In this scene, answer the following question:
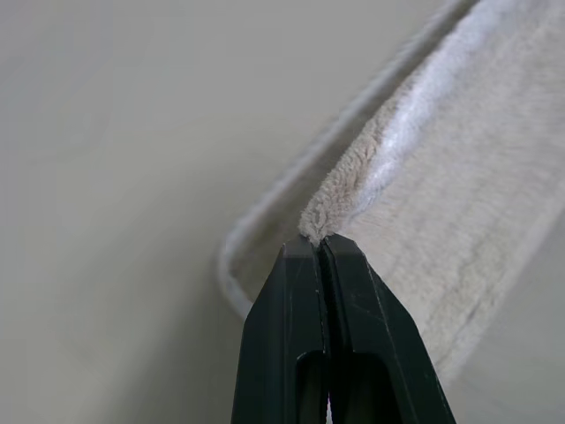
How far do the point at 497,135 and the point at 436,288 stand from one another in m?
0.086

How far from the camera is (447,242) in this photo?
0.151m

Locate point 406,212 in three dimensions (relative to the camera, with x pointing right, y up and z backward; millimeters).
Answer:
(54, 1, -153)

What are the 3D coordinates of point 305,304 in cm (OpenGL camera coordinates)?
(0.4, -1.7, -6.6)

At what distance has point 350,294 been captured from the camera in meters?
0.068

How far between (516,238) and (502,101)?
7.2 cm

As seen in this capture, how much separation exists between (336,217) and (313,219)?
0.018m

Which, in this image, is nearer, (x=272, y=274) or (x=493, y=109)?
(x=272, y=274)

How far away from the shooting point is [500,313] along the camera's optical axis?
140 mm

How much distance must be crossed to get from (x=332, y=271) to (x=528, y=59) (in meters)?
0.180

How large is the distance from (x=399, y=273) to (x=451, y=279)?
22 millimetres

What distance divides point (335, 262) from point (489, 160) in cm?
13.1

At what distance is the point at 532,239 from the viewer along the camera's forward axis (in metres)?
0.151

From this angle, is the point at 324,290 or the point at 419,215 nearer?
the point at 324,290

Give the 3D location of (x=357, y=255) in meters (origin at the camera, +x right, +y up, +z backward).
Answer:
(0.017, -0.009, -0.078)

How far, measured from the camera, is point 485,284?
143 mm

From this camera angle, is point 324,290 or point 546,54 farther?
point 546,54

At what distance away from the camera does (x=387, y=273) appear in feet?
0.466

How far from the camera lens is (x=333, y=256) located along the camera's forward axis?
0.078m

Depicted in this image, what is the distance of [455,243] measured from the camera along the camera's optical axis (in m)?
0.151

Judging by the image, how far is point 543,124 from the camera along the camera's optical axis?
0.169 meters
